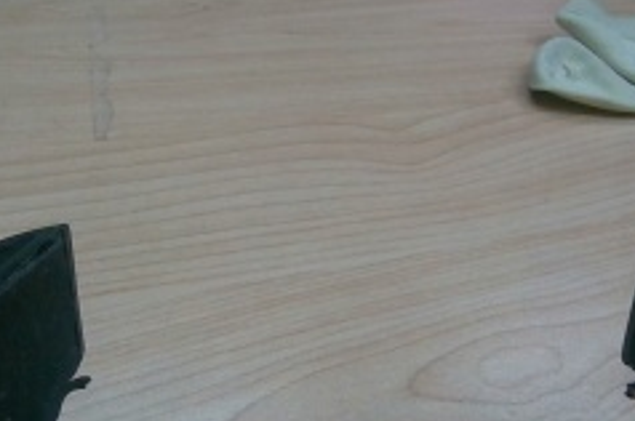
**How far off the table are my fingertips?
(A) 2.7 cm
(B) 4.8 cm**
B

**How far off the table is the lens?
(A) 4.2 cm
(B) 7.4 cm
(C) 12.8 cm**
C

